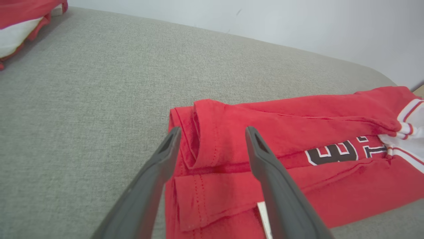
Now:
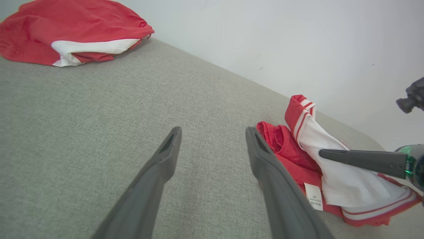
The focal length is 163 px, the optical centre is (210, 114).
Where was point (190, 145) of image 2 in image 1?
hidden
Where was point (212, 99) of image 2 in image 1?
[179, 85]
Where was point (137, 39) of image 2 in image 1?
[38, 20]
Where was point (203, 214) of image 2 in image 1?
out of view
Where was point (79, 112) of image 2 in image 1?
out of view
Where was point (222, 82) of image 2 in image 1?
[191, 50]
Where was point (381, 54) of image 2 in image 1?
out of view
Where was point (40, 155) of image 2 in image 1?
out of view
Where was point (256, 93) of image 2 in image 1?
[241, 52]
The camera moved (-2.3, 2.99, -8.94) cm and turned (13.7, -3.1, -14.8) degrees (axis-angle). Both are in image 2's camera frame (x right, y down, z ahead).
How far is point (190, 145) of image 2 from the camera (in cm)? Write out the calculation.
Match in image 1: hidden, so can't triangulate
Estimated depth ~ 19.3 cm
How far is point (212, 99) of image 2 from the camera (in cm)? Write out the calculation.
Match in image 1: (179, 85)
Lens distortion: small
With the camera's turn undone = (179, 85) rotated by (-13.7, 3.1, 14.8) degrees = (192, 118)
Shift in x = 192 - 212 = -20 px
Pixels from centre = 192 - 210 = -18 px
Depth = (focal length * move right - pixels from centre * move ahead) / shift = (163 * (-2.3) - (-18) * (-8.94)) / (-20) = (-374.9 - 160.92) / (-20) = -535.82 / (-20) = 26.8 cm
